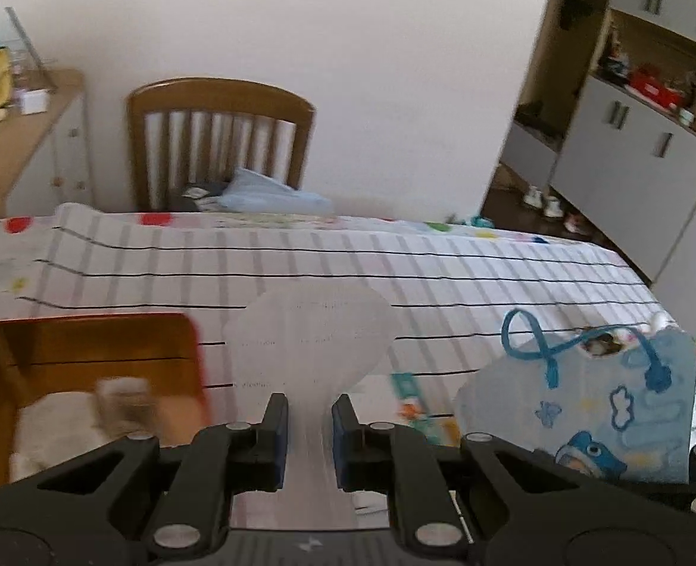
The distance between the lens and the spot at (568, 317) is 54.2 cm.
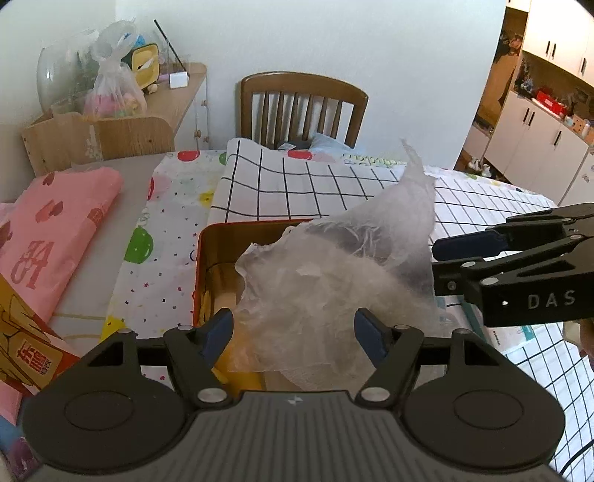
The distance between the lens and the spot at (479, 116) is 224.8 cm.
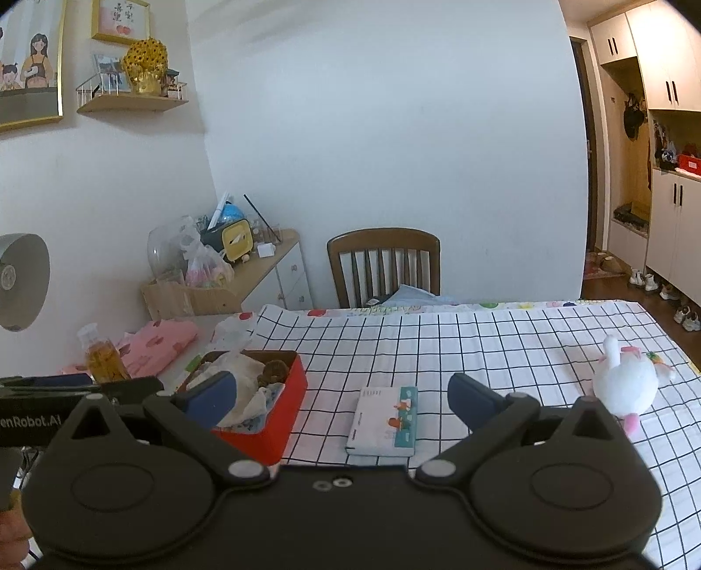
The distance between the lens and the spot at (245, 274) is 102.7 cm.
